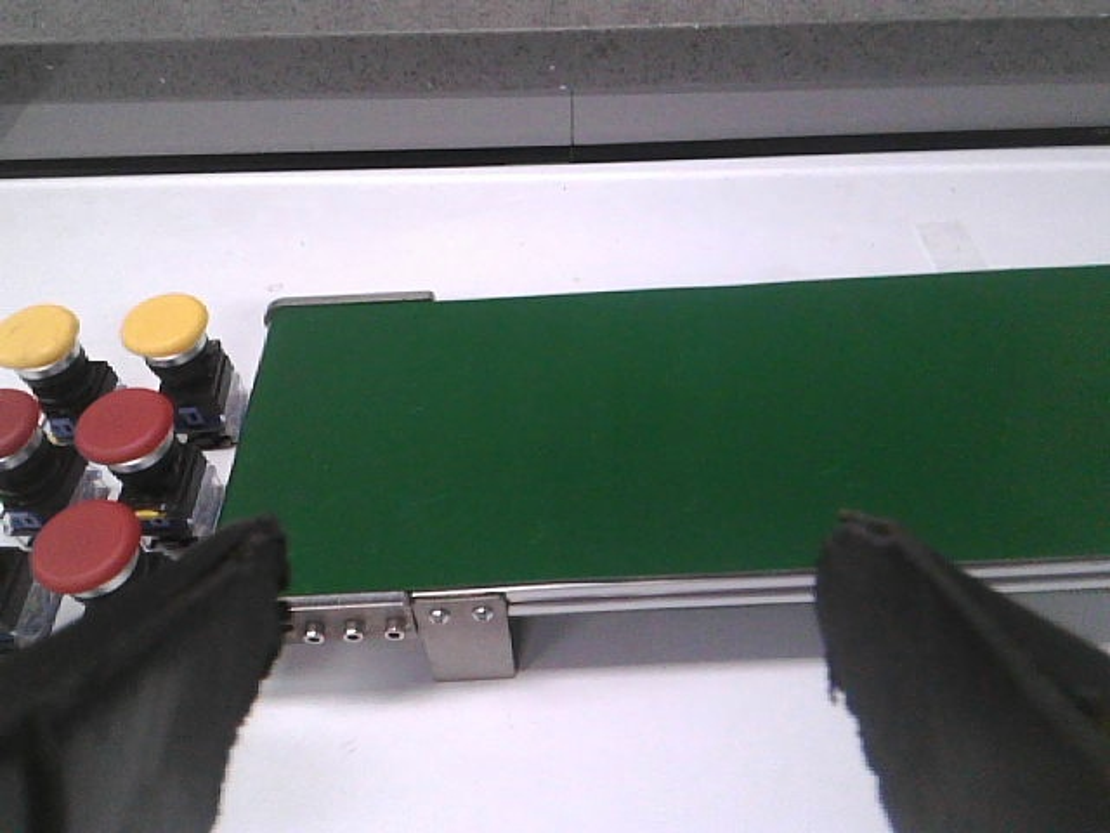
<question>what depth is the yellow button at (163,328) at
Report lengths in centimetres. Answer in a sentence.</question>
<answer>The yellow button at (163,328) appears at a camera distance of 38.4 cm.</answer>
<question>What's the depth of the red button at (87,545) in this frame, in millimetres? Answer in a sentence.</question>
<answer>In camera coordinates, the red button at (87,545) has a depth of 312 mm.</answer>
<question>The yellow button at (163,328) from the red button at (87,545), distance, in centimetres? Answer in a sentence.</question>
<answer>The segment joining the yellow button at (163,328) and the red button at (87,545) has a length of 11.0 cm.</answer>
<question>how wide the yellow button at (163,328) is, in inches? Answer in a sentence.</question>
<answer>From the image, the width of the yellow button at (163,328) is estimated at 1.5 in.</answer>
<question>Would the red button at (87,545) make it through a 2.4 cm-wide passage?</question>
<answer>No.</answer>
